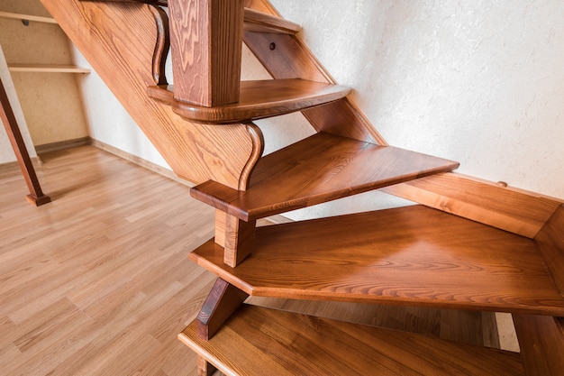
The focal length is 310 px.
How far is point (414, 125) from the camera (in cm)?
118.0
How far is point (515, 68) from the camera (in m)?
0.974
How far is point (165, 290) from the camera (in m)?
1.392
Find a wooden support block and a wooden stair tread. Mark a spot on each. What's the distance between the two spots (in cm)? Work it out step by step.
Wooden support block: pixel (218, 307), depth ≈ 93.3 cm
Wooden stair tread: pixel (319, 176), depth ≈ 87.6 cm
Difference in the image plane ≈ 48.8 cm
Depth difference = 93.3 - 87.6 = 5.7 cm
Straight-line distance = sqrt(difference in the image plane^2 + depth difference^2) = sqrt(48.8^2 + 5.7^2) = 49.1 cm
